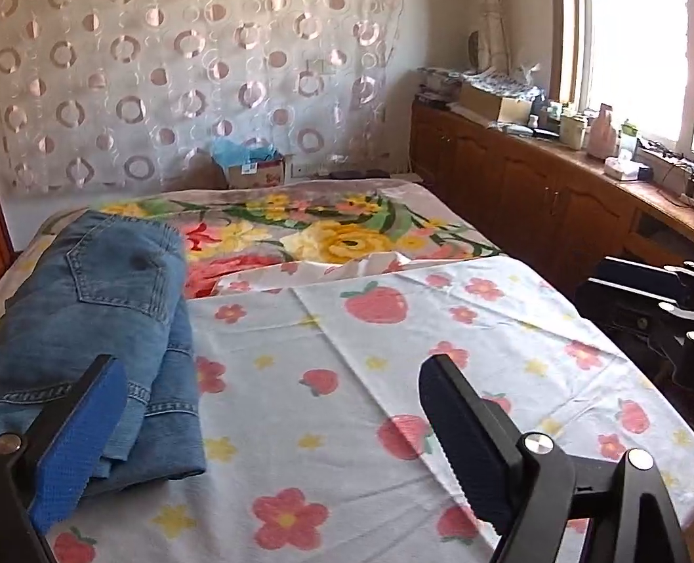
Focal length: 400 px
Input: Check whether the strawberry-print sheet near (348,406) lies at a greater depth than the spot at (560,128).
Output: no
